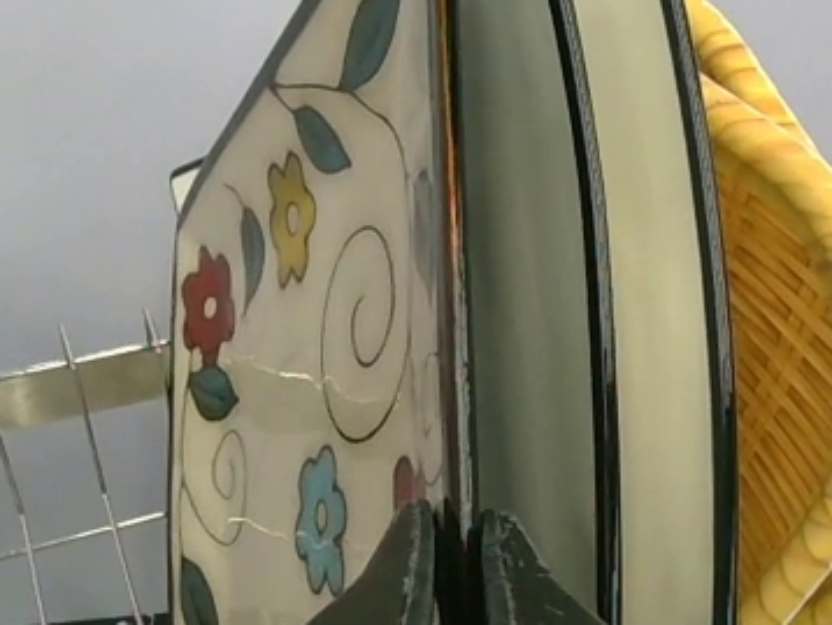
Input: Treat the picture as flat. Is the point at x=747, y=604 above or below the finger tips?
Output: The point at x=747, y=604 appears below the finger tips in the picture.
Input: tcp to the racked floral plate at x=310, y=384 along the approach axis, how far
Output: It's 6.6 centimetres.
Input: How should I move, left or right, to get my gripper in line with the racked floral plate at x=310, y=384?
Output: Confirmed: left.
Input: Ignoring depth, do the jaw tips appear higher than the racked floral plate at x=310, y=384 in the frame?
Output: No.
